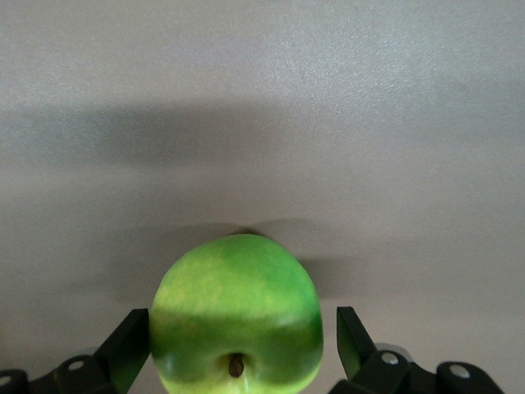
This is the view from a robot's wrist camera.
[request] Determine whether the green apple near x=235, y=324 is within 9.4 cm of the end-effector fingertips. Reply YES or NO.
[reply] YES
